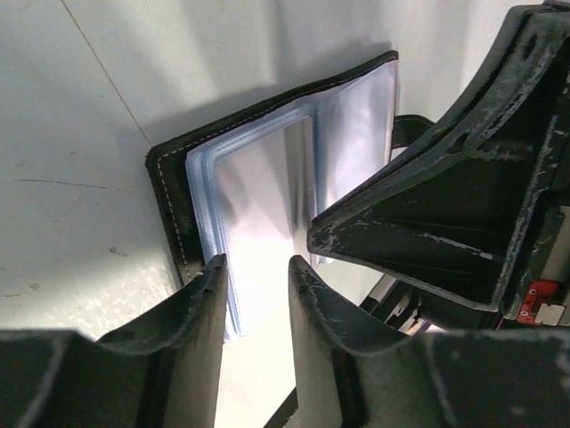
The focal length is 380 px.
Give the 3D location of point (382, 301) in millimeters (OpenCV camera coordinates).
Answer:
(83, 75, 334)

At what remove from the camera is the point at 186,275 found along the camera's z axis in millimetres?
149

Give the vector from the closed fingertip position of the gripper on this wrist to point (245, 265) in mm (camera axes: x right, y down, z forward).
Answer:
(-6, 3, 18)

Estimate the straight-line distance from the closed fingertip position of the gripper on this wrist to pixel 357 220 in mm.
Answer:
47

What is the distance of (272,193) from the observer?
6.50 inches

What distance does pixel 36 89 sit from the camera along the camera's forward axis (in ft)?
0.306

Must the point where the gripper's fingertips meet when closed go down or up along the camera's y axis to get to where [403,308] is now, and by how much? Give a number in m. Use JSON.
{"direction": "down", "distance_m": 0.068}

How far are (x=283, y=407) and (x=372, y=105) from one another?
207mm

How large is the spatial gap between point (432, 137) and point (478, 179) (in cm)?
2.6

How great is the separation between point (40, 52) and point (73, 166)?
31 millimetres

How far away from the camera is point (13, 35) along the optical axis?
86 millimetres

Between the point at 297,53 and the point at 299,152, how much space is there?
41mm

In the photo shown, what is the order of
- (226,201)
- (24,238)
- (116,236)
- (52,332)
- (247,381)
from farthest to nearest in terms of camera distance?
(247,381)
(226,201)
(116,236)
(24,238)
(52,332)

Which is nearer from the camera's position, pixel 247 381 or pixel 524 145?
pixel 524 145

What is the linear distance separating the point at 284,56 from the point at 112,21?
7.2 cm

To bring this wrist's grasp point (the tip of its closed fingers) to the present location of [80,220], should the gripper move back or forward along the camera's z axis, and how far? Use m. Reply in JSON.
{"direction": "back", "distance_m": 0.036}

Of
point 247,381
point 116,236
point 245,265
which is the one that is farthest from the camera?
point 247,381

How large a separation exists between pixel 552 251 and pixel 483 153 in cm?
4.0

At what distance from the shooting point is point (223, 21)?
12.8 centimetres

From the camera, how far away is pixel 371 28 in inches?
7.63

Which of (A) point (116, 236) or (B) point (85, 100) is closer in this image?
(B) point (85, 100)

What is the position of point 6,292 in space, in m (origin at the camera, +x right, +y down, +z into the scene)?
(-0.079, 0.022, 0.104)

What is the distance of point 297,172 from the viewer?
0.571 ft

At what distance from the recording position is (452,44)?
0.272m

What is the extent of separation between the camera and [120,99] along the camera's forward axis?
0.111 meters

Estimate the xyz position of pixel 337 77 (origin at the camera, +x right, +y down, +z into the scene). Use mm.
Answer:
(25, -65, 184)

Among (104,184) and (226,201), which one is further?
(226,201)
